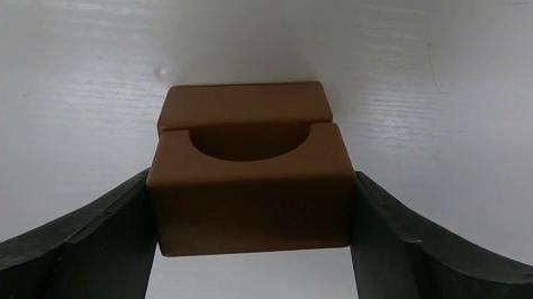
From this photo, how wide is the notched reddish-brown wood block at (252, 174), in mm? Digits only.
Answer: 59
